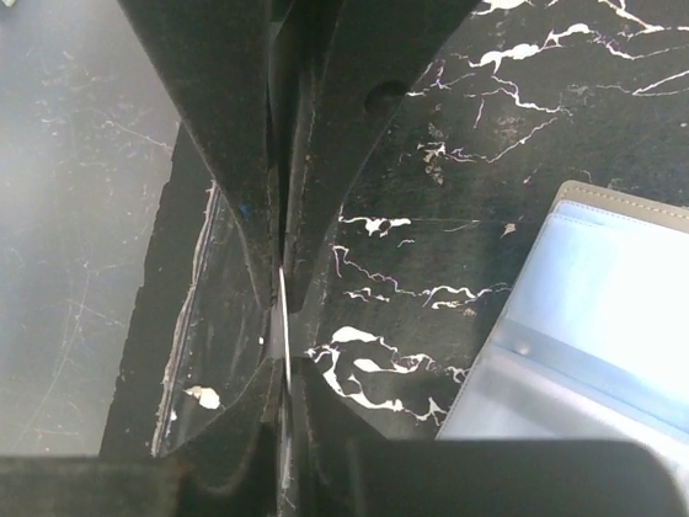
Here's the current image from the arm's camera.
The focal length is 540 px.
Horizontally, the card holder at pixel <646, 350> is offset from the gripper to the right.
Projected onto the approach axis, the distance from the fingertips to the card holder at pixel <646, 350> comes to 1.4in.
